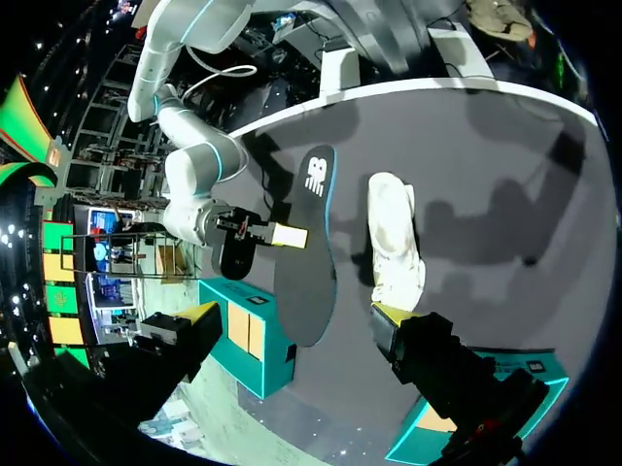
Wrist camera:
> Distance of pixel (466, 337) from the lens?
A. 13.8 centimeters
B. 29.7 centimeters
B. 29.7 centimeters
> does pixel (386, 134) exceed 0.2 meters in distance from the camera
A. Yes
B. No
A. Yes
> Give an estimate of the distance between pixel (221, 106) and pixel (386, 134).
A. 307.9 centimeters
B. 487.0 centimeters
A. 307.9 centimeters
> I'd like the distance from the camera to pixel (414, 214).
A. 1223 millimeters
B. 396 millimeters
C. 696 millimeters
B. 396 millimeters
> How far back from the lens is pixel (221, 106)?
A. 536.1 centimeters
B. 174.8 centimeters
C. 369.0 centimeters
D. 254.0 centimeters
D. 254.0 centimeters
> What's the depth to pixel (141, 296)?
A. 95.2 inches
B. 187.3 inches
B. 187.3 inches
